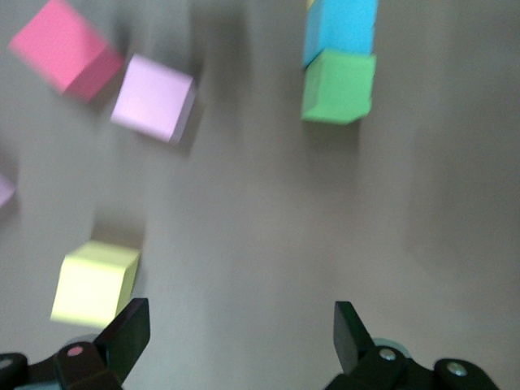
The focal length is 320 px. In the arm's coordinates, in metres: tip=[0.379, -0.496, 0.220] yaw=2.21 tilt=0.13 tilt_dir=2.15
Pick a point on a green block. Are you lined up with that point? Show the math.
Green block: pixel (338, 77)
Where the gripper would land: (230, 231)
Offset right in the image ≈ 0.113 m
Offset up in the image ≈ 0.171 m
Image right, in the arm's axes = (cos(yaw), sin(yaw)) = (cos(2.21), sin(2.21)) = (-0.597, 0.803)
Image up, in the arm's axes = (-sin(yaw), cos(yaw)) = (-0.803, -0.597)
Move = offset right × image right + offset up × image up = 0.113 × (-0.597, 0.803) + 0.171 × (-0.803, -0.597) = (-0.205, -0.011) m
Goal = tip + move = (0.379, -0.496) + (-0.205, -0.011) = (0.174, -0.507) m
Distance to move = √((-0.205)² + (-0.011)²) = 0.205 m
Lined up (within 0.02 m)? 0.205 ≥ 0.02, so no
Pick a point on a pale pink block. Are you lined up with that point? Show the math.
Pale pink block: pixel (154, 103)
Where the gripper would land: (230, 231)
Offset right in the image ≈ -0.072 m
Offset up in the image ≈ 0.142 m
Image right, in the arm's axes = (cos(yaw), sin(yaw)) = (cos(2.21), sin(2.21)) = (-0.597, 0.803)
Image up, in the arm's axes = (-sin(yaw), cos(yaw)) = (-0.803, -0.597)
Move = offset right × image right + offset up × image up = -0.072 × (-0.597, 0.803) + 0.142 × (-0.803, -0.597) = (-0.071, -0.143) m
Goal = tip + move = (0.379, -0.496) + (-0.071, -0.143) = (0.308, -0.639) m
Distance to move = √((-0.071)² + (-0.143)²) = 0.160 m
Lined up (within 0.02 m)? 0.160 ≥ 0.02, so no
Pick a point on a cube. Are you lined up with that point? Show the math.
Cube: pixel (58, 44)
Where the gripper would land: (230, 231)
Offset right in the image ≈ -0.158 m
Offset up in the image ≈ 0.197 m
Image right, in the arm's axes = (cos(yaw), sin(yaw)) = (cos(2.21), sin(2.21)) = (-0.597, 0.803)
Image up, in the arm's axes = (-sin(yaw), cos(yaw)) = (-0.803, -0.597)
Move = offset right × image right + offset up × image up = -0.158 × (-0.597, 0.803) + 0.197 × (-0.803, -0.597) = (-0.064, -0.244) m
Goal = tip + move = (0.379, -0.496) + (-0.064, -0.244) = (0.315, -0.740) m
Distance to move = √((-0.064)² + (-0.244)²) = 0.252 m
Lined up (within 0.02 m)? 0.252 ≥ 0.02, so no
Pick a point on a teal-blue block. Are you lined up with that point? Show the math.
Teal-blue block: pixel (340, 24)
Where the gripper would land: (230, 231)
Offset right in the image ≈ 0.115 m
Offset up in the image ≈ 0.223 m
Image right, in the arm's axes = (cos(yaw), sin(yaw)) = (cos(2.21), sin(2.21)) = (-0.597, 0.803)
Image up, in the arm's axes = (-sin(yaw), cos(yaw)) = (-0.803, -0.597)
Move = offset right × image right + offset up × image up = 0.115 × (-0.597, 0.803) + 0.223 × (-0.803, -0.597) = (-0.248, -0.041) m
Goal = tip + move = (0.379, -0.496) + (-0.248, -0.041) = (0.131, -0.537) m
Distance to move = √((-0.248)² + (-0.041)²) = 0.251 m
Lined up (within 0.02 m)? 0.251 ≥ 0.02, so no
